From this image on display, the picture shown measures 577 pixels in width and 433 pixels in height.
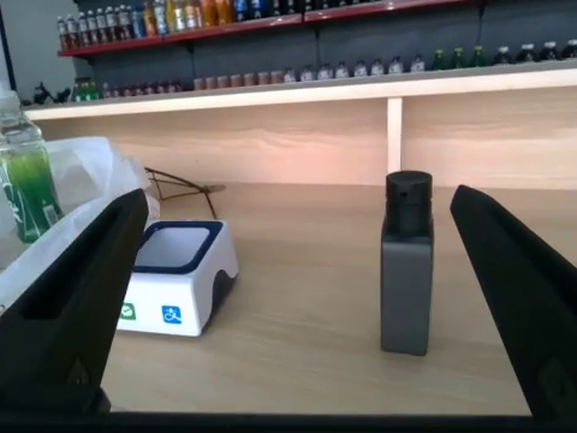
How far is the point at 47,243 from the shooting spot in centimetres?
44.2

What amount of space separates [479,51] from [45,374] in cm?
198.0

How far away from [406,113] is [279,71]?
159.7cm

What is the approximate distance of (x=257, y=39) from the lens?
2.031 m

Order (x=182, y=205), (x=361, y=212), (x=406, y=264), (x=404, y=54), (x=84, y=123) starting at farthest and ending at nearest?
1. (x=404, y=54)
2. (x=84, y=123)
3. (x=182, y=205)
4. (x=361, y=212)
5. (x=406, y=264)

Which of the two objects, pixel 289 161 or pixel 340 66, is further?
pixel 340 66

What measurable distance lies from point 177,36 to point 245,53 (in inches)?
14.16

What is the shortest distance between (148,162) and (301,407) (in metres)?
0.690

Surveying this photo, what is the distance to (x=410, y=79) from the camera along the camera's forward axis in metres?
0.532

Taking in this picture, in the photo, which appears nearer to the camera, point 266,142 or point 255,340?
point 255,340

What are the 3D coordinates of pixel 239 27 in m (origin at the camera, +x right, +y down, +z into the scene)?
(-0.232, -0.901, 1.859)

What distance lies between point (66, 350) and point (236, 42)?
2.218 meters

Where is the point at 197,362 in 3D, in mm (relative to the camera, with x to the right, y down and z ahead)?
(-78, 125, 335)

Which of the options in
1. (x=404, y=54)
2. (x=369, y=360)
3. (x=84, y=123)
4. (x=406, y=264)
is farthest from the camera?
(x=404, y=54)

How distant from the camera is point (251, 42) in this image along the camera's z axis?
2047 mm

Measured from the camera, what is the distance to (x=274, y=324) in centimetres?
37.1

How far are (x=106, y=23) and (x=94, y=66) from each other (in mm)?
436

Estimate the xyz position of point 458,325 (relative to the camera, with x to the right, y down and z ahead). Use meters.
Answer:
(0.145, 0.093, 0.341)

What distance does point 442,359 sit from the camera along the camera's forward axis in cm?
31.1

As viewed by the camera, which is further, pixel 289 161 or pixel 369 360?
pixel 289 161

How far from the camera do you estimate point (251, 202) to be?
670mm

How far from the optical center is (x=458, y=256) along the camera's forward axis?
43.7cm

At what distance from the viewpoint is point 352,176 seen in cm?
69.3
